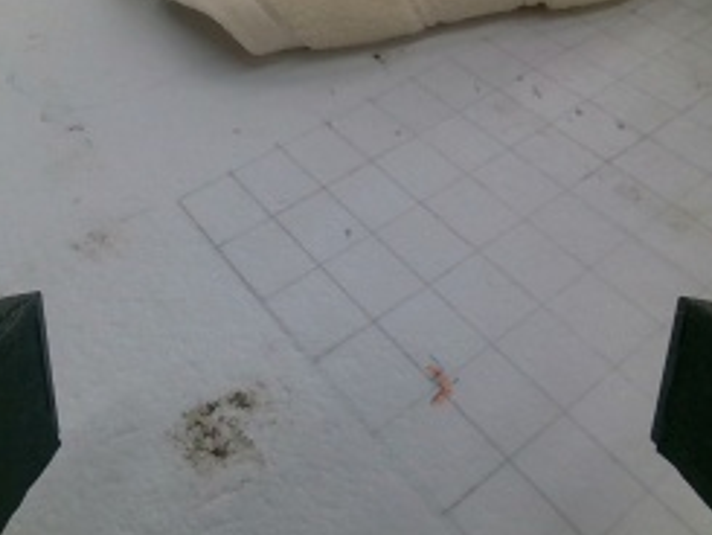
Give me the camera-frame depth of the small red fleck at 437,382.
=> 6.3 in
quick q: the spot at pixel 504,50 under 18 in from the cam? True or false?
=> true
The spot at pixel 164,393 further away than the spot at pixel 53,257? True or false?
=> false
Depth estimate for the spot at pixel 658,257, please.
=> 7.4 in
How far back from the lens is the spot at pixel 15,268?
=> 6.8 in
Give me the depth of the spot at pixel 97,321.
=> 6.5 in
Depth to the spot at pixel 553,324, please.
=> 6.8 in
